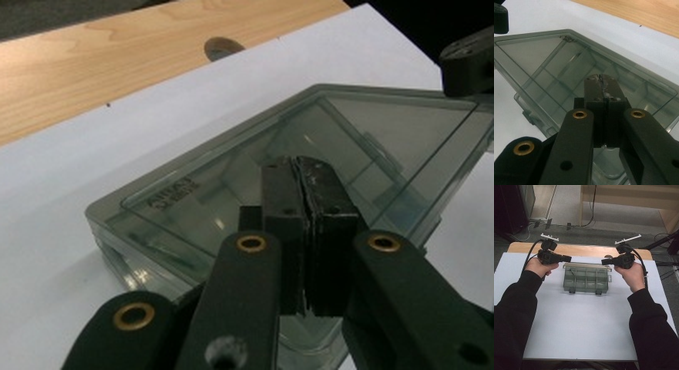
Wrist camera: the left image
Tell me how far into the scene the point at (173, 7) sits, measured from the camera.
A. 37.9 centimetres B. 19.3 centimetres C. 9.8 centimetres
A
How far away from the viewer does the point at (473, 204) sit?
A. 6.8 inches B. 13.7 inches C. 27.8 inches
B
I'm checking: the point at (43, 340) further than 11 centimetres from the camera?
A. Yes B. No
A
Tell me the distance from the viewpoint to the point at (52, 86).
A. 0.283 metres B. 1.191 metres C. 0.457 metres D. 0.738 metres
A
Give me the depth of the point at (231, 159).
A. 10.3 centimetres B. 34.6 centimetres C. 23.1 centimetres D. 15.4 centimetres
C
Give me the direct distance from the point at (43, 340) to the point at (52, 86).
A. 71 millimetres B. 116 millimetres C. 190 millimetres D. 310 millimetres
C
